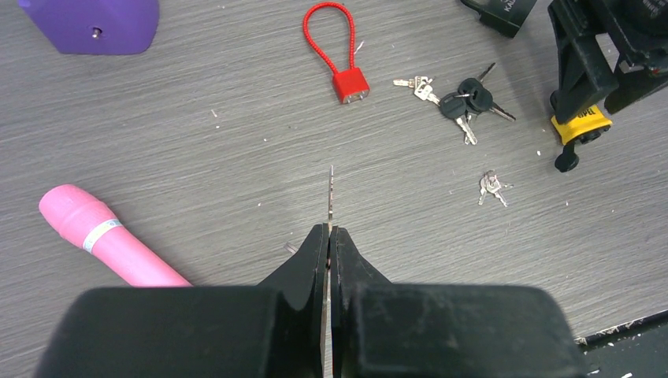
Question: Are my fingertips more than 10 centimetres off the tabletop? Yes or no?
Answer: yes

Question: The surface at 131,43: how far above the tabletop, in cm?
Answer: 2 centimetres

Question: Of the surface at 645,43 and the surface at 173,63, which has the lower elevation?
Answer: the surface at 173,63

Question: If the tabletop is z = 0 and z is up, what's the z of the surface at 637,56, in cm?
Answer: 12 centimetres

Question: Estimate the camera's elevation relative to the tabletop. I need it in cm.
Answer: 35 centimetres

